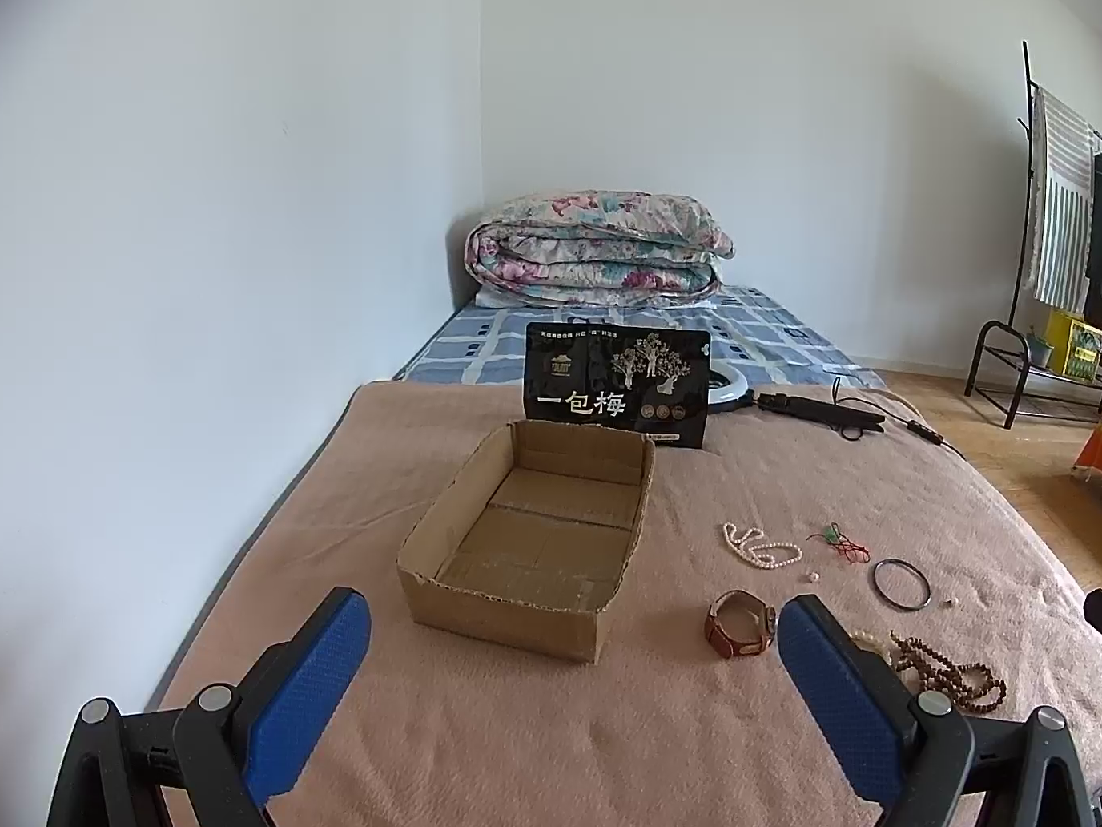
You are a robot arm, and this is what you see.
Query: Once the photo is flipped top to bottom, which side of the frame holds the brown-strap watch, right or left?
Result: Right.
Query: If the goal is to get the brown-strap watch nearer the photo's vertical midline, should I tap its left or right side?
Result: Right.
